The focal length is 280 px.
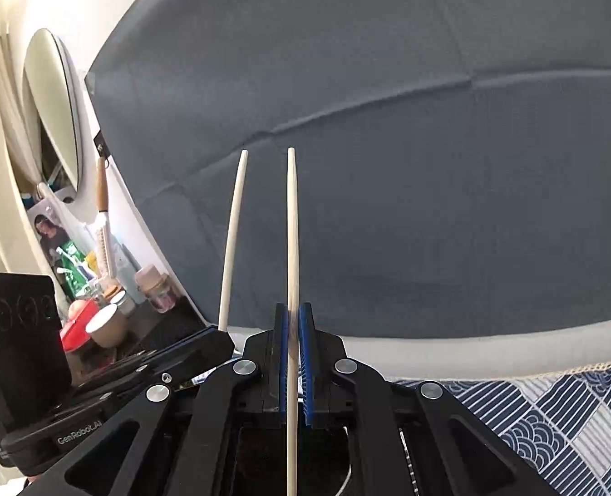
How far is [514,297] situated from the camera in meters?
0.259

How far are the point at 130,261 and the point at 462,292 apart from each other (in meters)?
0.737

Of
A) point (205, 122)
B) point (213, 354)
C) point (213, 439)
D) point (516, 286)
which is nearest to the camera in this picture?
point (213, 439)

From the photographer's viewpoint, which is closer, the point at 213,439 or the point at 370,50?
the point at 213,439

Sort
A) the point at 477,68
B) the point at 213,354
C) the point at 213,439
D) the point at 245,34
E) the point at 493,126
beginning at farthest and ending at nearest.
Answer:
1. the point at 245,34
2. the point at 493,126
3. the point at 477,68
4. the point at 213,354
5. the point at 213,439

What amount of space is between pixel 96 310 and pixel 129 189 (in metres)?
0.324

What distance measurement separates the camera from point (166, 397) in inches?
2.48

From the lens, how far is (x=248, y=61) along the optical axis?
0.245 m

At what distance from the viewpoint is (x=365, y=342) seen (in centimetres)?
40.9

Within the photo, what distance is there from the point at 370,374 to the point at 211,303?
0.535 m

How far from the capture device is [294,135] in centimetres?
27.5

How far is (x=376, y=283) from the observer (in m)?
0.339

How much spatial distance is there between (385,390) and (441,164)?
222 mm

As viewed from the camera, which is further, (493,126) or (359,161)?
(359,161)

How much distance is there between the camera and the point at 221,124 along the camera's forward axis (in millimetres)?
303

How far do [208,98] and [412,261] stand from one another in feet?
1.013

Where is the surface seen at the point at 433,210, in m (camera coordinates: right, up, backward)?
(0.128, 0.036, -0.256)

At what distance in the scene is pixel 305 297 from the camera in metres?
0.410

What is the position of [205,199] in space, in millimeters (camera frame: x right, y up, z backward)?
(-145, 71, -387)

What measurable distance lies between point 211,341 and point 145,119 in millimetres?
387

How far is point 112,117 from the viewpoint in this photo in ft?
1.264

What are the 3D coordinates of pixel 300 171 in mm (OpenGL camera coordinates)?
(-5, 83, -296)

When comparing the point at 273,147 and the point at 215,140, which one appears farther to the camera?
the point at 215,140
